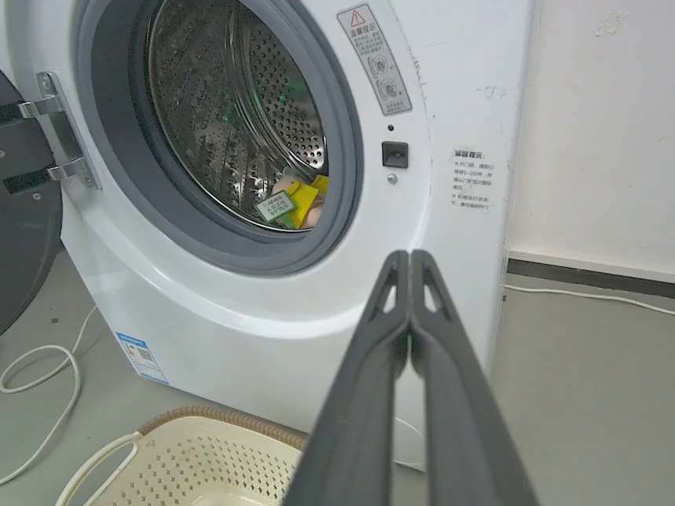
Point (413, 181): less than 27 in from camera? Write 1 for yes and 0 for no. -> 1
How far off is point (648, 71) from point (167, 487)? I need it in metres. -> 0.98
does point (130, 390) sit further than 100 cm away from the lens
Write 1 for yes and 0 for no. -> 0
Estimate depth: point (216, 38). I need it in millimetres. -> 462
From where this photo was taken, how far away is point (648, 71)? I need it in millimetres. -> 565
